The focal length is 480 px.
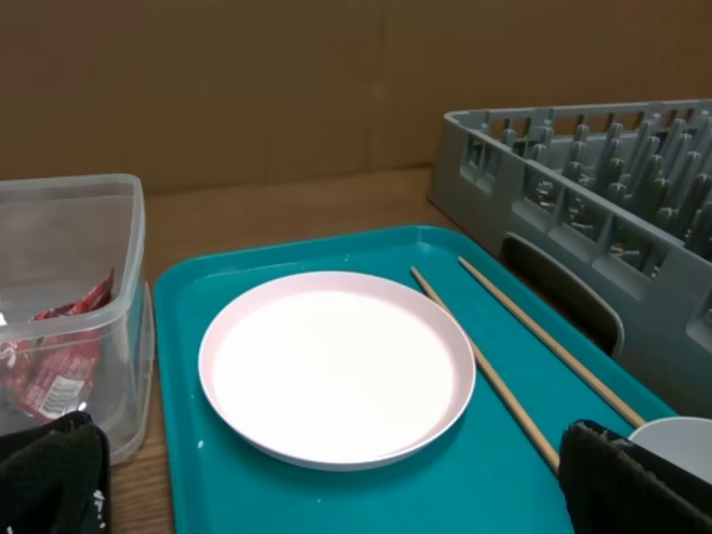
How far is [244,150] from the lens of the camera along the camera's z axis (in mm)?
591

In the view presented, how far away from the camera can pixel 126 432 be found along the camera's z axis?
26.8 centimetres

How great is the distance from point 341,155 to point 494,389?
1.315ft

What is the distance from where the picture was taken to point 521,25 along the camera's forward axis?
0.64 meters

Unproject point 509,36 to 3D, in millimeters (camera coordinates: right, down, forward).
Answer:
(201, -303, 641)

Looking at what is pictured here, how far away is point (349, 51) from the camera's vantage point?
1.888 feet

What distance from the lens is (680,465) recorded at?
269 mm

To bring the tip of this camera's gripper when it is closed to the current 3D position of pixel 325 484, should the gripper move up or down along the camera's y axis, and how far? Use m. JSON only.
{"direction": "down", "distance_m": 0.088}

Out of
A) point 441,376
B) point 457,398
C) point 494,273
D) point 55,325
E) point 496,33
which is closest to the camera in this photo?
point 55,325

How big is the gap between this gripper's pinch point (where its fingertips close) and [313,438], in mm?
207

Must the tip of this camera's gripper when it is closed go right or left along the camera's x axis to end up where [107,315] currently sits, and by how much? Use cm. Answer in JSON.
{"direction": "left", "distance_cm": 11.1}

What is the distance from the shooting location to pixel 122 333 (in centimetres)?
23.0

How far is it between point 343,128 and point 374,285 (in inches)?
11.67

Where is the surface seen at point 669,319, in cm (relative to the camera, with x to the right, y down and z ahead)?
(21.3, 3.6, 33.7)

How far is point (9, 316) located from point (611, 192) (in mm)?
634

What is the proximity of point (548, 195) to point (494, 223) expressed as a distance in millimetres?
65

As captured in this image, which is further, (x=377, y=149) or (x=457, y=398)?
(x=377, y=149)

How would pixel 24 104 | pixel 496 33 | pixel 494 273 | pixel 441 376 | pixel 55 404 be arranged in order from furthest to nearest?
pixel 496 33
pixel 24 104
pixel 494 273
pixel 441 376
pixel 55 404

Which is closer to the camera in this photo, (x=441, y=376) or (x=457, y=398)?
(x=457, y=398)

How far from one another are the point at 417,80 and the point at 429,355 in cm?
41.0

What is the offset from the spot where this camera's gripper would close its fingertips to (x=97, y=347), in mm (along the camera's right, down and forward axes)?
(-120, 5, 131)

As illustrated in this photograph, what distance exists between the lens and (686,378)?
1.080 feet

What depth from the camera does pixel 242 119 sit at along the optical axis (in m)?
0.57

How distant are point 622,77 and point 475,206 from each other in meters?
0.42

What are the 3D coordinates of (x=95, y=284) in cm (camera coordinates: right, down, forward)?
(-21.5, 1.4, 38.6)

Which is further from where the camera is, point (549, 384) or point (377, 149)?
point (377, 149)

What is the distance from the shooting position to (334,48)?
1.861ft
